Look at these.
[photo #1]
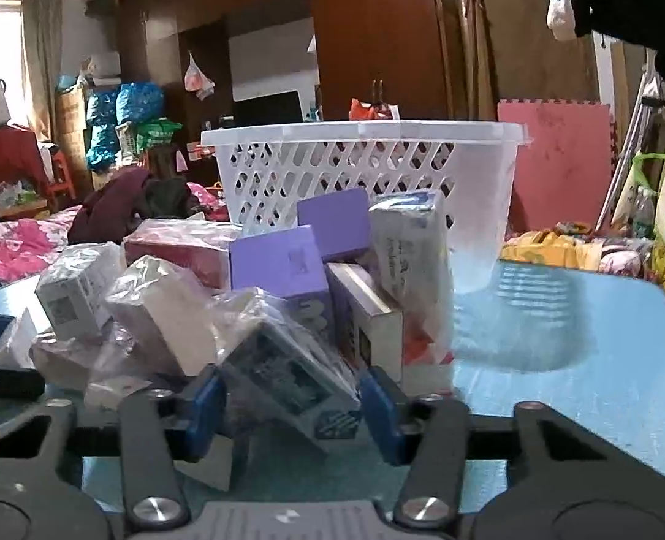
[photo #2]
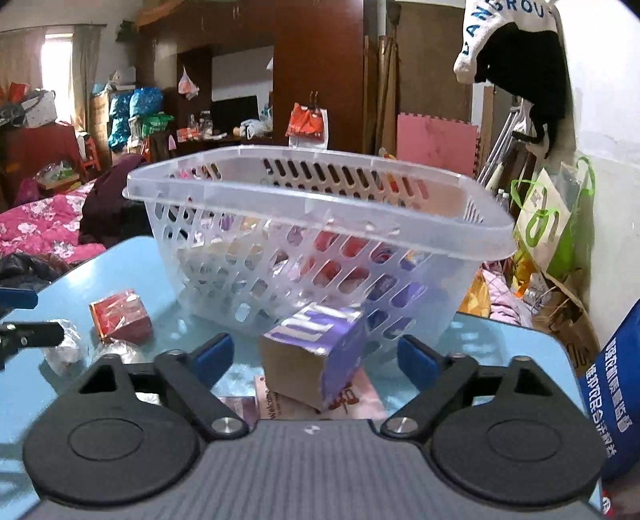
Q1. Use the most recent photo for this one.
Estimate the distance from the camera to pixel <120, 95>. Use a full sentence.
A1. Relative to the camera, pixel <120, 95> sits at a depth of 227.6 cm.

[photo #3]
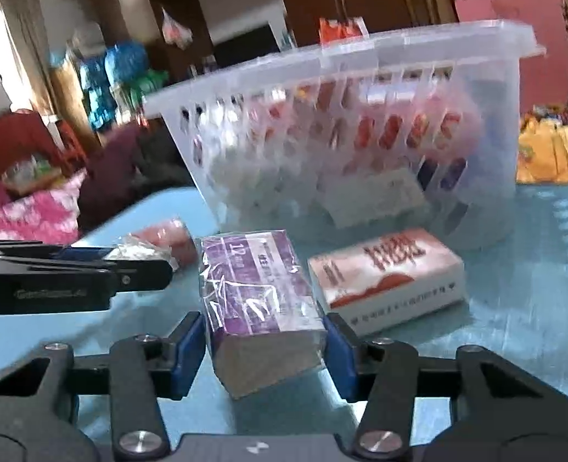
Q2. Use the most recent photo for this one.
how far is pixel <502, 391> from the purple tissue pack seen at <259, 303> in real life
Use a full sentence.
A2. distance from the purple tissue pack seen at <259, 303> to pixel <502, 391> is roughly 7.8 cm

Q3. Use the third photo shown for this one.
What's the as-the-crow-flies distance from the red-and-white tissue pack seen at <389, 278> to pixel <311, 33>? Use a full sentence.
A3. The Euclidean distance from the red-and-white tissue pack seen at <389, 278> to pixel <311, 33> measures 246.5 cm.

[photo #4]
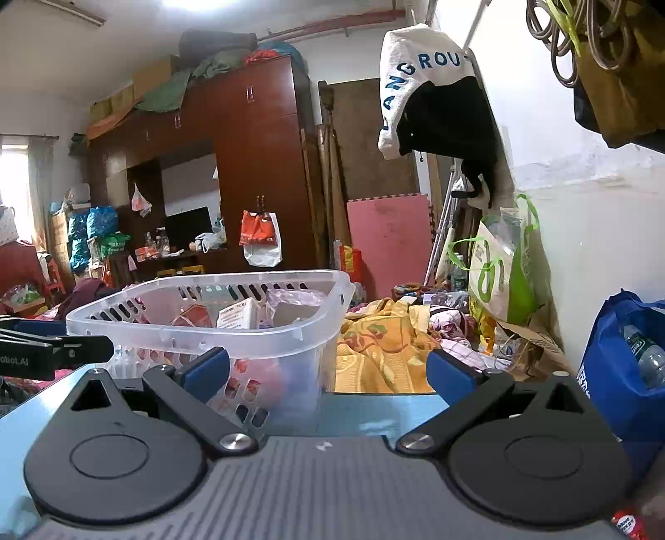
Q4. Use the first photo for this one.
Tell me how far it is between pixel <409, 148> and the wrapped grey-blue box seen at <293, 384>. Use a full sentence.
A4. From pixel <409, 148> to the wrapped grey-blue box seen at <293, 384> it is 20.2 cm.

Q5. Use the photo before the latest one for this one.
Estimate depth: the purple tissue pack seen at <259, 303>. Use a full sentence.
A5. The purple tissue pack seen at <259, 303> sits 12.8 cm from the camera.

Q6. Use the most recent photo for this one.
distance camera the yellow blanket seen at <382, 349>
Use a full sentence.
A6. The yellow blanket seen at <382, 349> appears at a camera distance of 81.3 cm.

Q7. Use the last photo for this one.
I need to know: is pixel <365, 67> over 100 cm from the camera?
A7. Yes.

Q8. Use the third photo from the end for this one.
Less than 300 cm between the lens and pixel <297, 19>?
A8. Yes.

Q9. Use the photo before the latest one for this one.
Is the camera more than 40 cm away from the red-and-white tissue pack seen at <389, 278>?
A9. No.

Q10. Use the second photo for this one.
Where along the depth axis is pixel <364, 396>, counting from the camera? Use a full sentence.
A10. The camera is separated from pixel <364, 396> by 15.7 cm.

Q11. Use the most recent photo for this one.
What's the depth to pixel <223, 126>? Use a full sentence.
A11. The scene depth at pixel <223, 126> is 228.6 cm.

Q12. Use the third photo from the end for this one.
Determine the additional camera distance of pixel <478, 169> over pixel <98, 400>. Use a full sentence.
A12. Taking pixel <98, 400> as the reference, pixel <478, 169> is farther away by 215.7 cm.

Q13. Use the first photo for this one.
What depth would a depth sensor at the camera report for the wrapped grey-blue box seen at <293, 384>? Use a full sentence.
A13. The distance from the camera to the wrapped grey-blue box seen at <293, 384> is 14.5 cm.

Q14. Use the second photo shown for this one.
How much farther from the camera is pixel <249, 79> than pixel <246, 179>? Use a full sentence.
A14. The distance from the camera to pixel <249, 79> exceeds that to pixel <246, 179> by 223.4 cm.

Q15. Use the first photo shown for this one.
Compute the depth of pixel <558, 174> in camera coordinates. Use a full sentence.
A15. The estimated depth of pixel <558, 174> from the camera is 241.0 cm.

